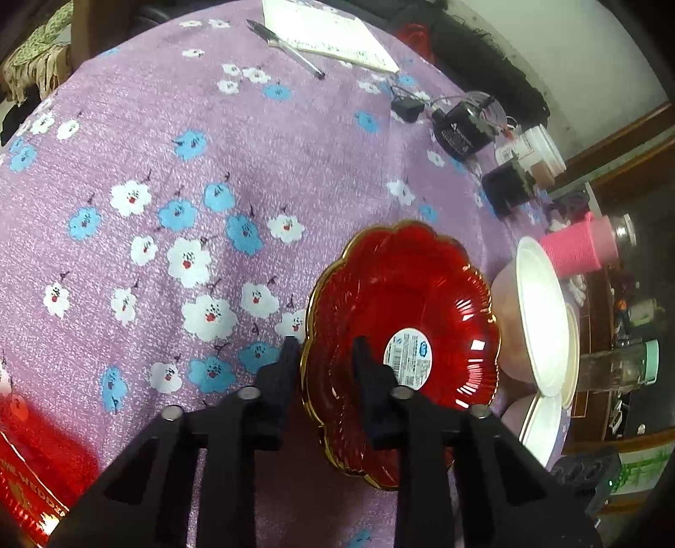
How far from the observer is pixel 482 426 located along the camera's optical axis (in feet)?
0.191

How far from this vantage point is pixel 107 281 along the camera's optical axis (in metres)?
0.096

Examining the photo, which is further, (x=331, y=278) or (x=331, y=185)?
(x=331, y=185)

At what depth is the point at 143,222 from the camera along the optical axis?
0.361 ft

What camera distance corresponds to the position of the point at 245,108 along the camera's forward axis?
0.153 metres

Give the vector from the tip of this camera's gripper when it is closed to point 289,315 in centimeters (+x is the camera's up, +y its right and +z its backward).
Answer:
(1.5, -1.8, -0.1)

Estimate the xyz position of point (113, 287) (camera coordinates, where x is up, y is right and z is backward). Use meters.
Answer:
(-0.005, -0.103, -0.097)

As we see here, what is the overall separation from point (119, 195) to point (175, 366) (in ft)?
0.320

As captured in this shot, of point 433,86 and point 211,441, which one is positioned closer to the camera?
point 211,441

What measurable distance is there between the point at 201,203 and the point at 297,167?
66 millimetres

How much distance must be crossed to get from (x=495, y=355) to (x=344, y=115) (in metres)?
0.230

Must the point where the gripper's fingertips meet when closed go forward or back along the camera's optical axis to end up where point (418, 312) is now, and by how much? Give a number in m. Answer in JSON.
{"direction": "forward", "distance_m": 0.036}

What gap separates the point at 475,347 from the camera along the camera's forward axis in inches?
6.48

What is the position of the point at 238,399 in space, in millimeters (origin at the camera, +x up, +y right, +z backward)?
(-40, -28, -75)

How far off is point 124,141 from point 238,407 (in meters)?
0.165

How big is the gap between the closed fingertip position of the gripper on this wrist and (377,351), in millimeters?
37

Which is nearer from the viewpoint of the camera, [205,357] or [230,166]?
[205,357]

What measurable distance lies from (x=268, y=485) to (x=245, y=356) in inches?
2.90

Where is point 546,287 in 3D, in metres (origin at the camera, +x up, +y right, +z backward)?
(-0.012, 0.244, -0.209)

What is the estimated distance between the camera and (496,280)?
20.0cm

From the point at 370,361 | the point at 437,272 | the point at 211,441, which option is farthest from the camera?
the point at 437,272

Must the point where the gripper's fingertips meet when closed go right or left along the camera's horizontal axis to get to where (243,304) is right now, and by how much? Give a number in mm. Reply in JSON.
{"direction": "left", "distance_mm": 40}

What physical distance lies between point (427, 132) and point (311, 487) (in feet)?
1.091

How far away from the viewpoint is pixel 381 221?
0.173 meters

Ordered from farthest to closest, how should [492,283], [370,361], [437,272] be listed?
[492,283], [437,272], [370,361]

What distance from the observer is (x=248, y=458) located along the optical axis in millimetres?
58

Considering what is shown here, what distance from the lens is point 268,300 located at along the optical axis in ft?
0.427
